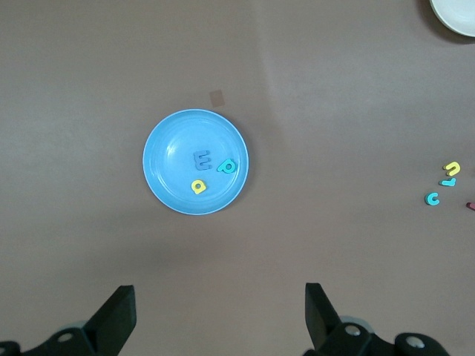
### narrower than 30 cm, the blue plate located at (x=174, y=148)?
yep

